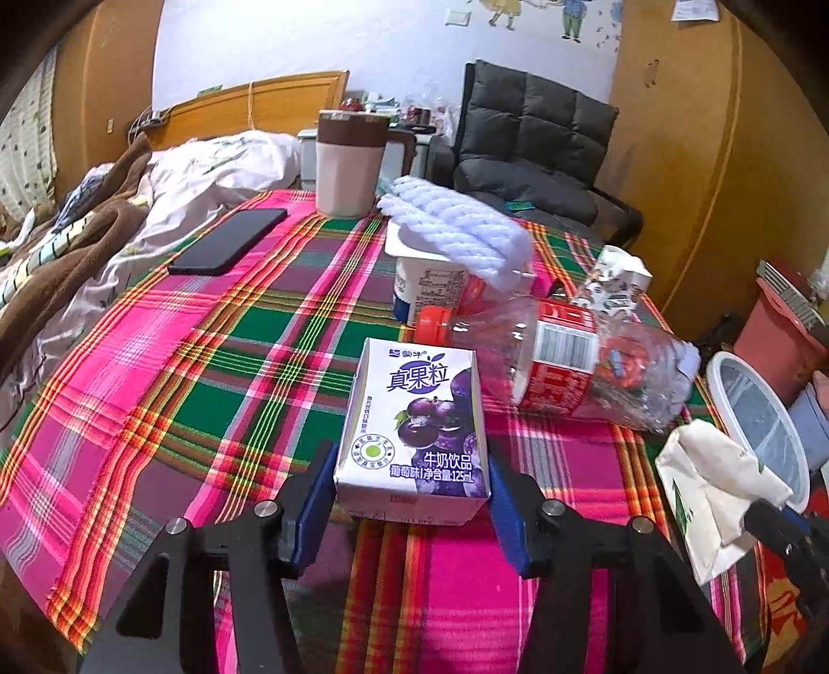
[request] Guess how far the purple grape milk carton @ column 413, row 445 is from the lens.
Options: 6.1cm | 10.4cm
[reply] 10.4cm
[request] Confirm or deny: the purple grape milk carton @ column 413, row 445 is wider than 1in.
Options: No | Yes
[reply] Yes
